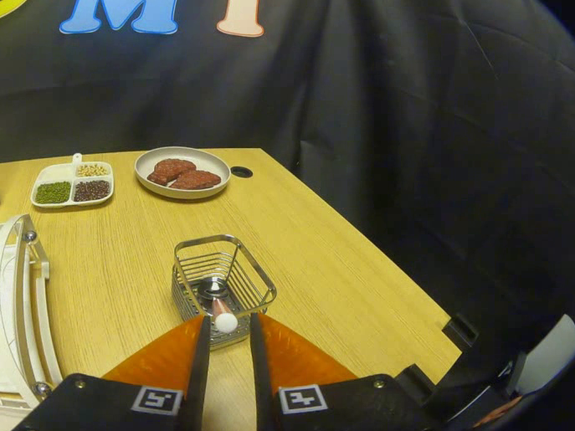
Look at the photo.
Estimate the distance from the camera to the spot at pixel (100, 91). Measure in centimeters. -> Approx. 53.8 cm.
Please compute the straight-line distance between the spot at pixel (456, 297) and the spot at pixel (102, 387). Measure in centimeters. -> Approx. 97.8 cm.
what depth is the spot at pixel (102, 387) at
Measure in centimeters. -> Approx. 5.3 cm.
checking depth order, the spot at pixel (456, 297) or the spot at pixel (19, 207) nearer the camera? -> The spot at pixel (19, 207).
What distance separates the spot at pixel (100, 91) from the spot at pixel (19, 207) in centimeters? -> Approx. 45.3 cm.
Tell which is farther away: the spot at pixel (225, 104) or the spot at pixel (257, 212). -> The spot at pixel (225, 104).
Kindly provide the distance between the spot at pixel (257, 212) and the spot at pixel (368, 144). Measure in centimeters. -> Approx. 63.1 cm.
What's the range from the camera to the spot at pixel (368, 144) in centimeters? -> Approx. 92.8 cm.
